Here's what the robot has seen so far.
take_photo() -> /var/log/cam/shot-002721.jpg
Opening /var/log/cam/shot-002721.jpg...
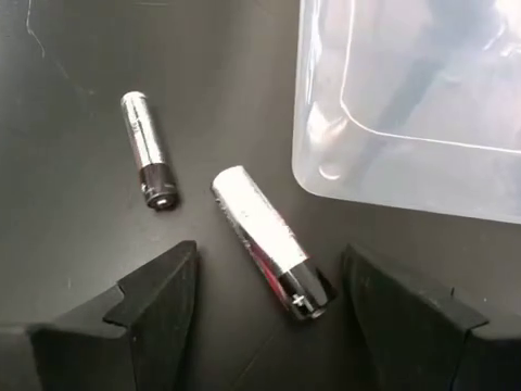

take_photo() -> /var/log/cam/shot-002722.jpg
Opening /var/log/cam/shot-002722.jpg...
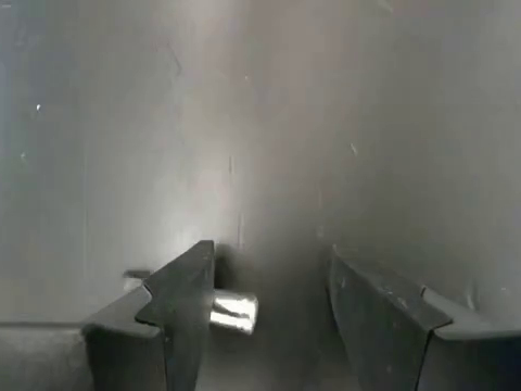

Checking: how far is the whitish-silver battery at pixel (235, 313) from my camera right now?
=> 11.1 centimetres
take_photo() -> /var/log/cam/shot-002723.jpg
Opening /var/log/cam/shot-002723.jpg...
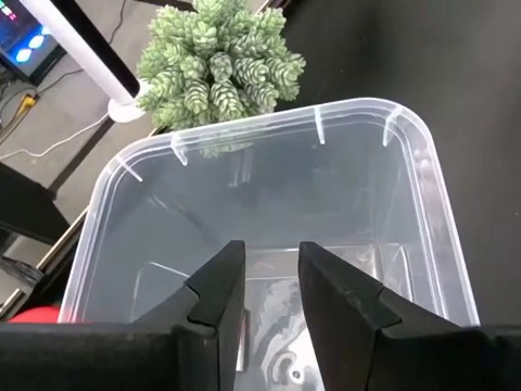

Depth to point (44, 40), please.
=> 215.0 centimetres
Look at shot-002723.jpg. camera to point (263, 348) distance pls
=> 28.6 centimetres
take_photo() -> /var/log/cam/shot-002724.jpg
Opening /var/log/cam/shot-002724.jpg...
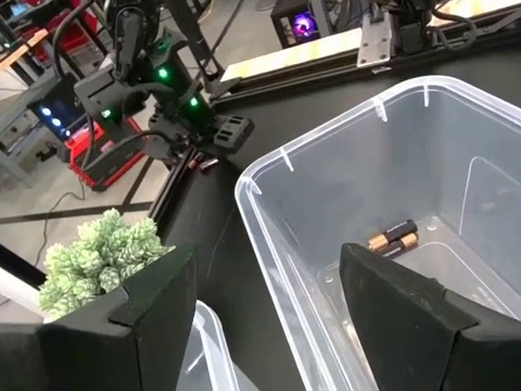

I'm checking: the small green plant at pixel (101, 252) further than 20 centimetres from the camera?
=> yes
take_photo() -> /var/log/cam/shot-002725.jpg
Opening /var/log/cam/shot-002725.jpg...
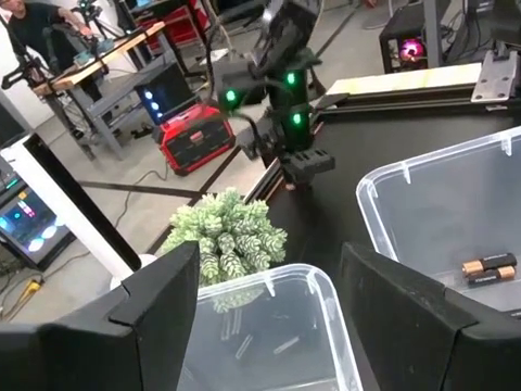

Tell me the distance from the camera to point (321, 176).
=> 64.2 centimetres
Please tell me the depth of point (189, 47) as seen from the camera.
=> 433.0 centimetres
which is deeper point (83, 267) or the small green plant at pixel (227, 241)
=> point (83, 267)
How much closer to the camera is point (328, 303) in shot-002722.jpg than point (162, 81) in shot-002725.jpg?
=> 314.6 centimetres
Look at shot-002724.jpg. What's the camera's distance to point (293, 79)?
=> 66.2 centimetres
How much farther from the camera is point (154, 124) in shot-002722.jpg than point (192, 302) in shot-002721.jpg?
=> 2.8 centimetres
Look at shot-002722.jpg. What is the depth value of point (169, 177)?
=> 12.1 centimetres
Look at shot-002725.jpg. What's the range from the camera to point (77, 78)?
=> 278.6 centimetres
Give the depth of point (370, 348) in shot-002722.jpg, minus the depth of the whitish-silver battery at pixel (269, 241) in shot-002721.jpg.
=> -2.1 centimetres
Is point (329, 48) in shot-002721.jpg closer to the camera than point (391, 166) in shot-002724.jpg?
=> yes
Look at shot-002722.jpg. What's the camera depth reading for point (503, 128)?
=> 11.7 centimetres
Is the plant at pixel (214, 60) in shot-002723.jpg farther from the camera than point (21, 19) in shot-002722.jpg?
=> yes
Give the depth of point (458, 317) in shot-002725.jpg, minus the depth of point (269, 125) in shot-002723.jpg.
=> -13.1 centimetres
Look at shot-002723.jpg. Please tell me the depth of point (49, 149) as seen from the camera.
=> 188.8 centimetres
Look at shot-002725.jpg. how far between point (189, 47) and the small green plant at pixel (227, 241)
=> 444.6 centimetres
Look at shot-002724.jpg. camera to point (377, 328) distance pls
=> 8.5 centimetres
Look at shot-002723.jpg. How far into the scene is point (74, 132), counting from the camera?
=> 188.9 centimetres
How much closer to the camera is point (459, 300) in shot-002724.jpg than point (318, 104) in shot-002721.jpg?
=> 5.3 centimetres
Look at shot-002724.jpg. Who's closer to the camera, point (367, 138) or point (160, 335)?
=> point (160, 335)
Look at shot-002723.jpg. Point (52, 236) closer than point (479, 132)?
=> no
